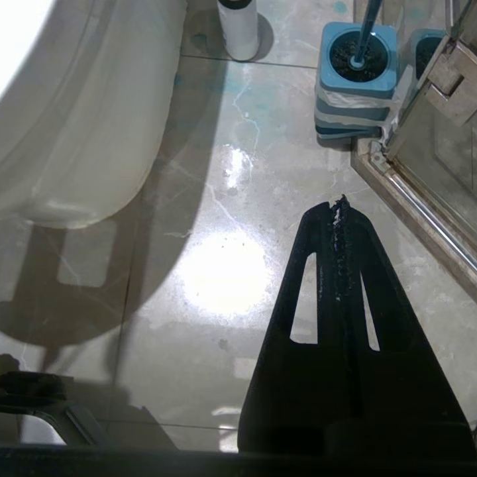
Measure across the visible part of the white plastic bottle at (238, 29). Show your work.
Real span ≈ 5.5 cm
Edges: (222, 30), (257, 29)
Span in the image = √((257 − 222)² + (30 − 29)²) = 35 px
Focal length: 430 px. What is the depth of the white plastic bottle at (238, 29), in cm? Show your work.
Depth = focal length × real span / span in the image = 430 × 5.5 / 35 = 67.6 cm
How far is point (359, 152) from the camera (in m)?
0.634
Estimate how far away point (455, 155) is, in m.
0.502
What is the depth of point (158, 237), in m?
0.649
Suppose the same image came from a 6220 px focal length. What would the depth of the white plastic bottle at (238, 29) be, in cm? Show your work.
Depth = focal length × real span / span in the image = 6220 × 5.5 / 35 = 977.4 cm
